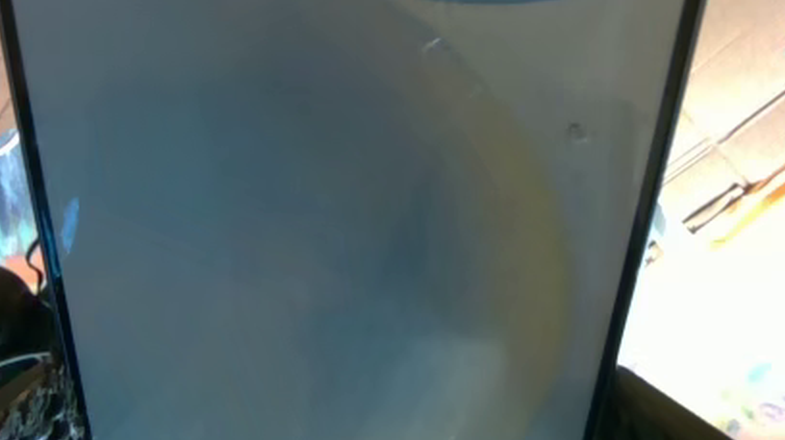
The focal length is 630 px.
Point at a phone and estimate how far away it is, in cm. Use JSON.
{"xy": [341, 206], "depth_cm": 7.4}
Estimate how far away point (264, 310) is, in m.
0.079
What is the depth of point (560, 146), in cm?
7.0
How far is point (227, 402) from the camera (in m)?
0.084
